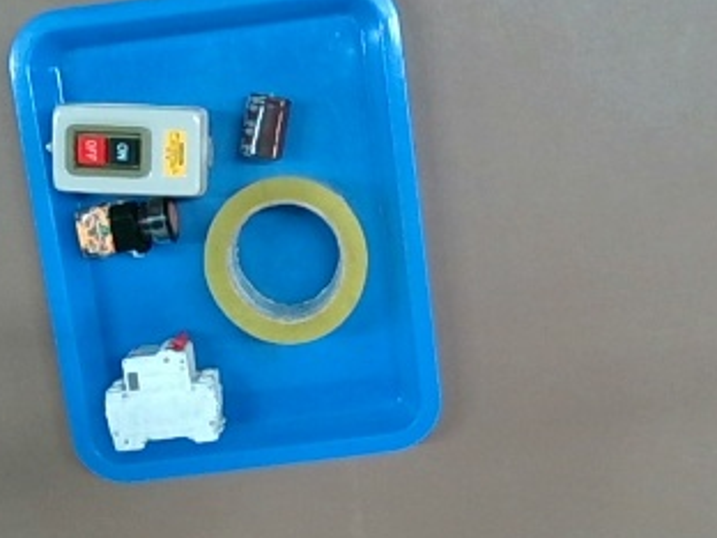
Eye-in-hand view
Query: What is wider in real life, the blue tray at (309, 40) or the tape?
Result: blue tray
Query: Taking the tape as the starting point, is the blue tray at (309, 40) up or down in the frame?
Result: up
